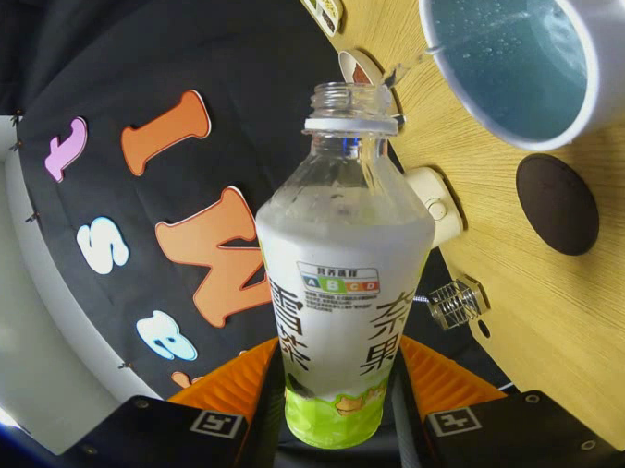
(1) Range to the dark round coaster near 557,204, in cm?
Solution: 19.9 centimetres.
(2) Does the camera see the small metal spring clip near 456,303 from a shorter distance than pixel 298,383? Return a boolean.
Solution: False
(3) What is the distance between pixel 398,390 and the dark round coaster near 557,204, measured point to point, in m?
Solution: 0.228 metres.
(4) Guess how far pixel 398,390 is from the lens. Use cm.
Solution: 10.0 centimetres.
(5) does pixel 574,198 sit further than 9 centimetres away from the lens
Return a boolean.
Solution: True
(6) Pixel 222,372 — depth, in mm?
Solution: 111 millimetres.
